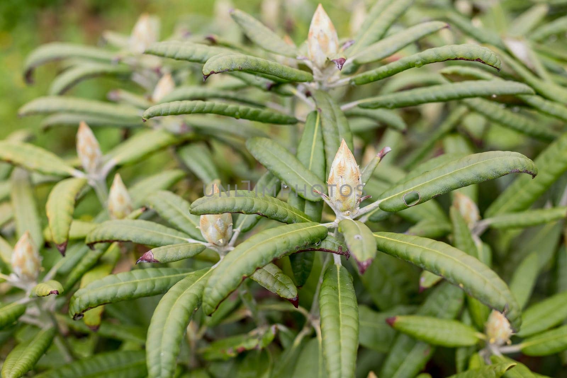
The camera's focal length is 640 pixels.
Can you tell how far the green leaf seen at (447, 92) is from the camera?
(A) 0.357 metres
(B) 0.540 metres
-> (A) 0.357 metres
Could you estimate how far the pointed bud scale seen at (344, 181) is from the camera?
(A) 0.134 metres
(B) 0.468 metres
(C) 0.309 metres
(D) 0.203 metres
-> (C) 0.309 metres
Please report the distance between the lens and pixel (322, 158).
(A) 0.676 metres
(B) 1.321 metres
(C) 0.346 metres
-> (C) 0.346 metres
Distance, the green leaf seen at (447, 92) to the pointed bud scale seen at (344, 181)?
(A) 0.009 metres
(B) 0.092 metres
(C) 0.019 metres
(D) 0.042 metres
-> (B) 0.092 metres
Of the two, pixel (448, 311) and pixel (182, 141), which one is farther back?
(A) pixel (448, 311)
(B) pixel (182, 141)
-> (B) pixel (182, 141)
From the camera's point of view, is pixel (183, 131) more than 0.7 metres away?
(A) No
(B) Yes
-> (A) No
